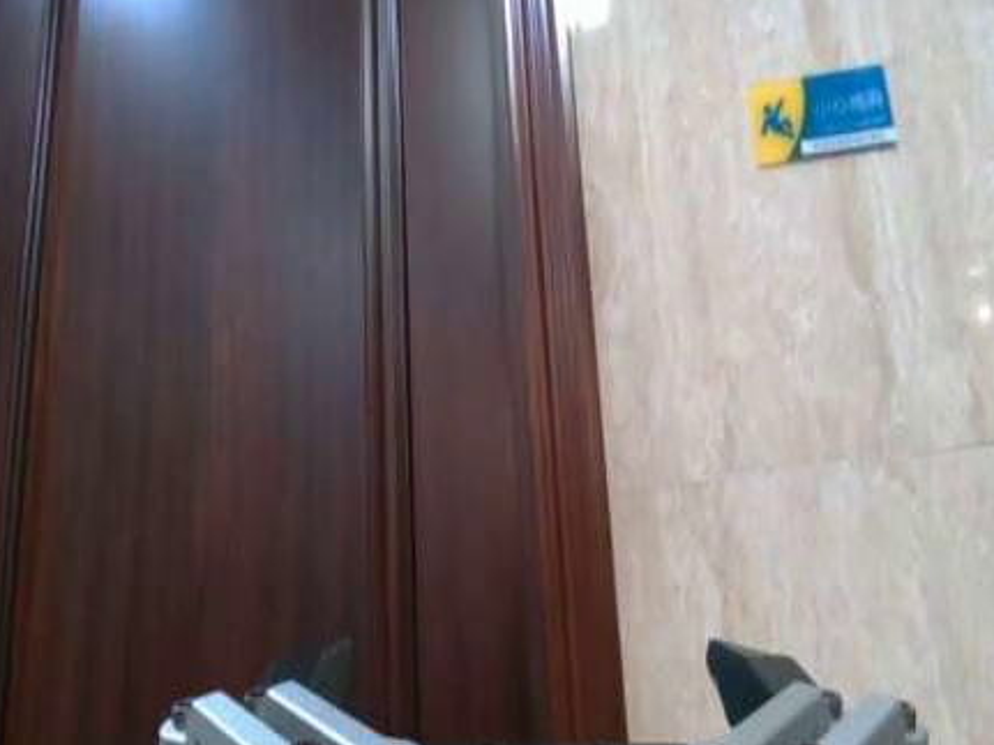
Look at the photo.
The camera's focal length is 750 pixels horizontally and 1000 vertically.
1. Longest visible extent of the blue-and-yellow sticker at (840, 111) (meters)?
About 0.120 m
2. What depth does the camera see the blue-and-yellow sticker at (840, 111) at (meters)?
About 0.666 m
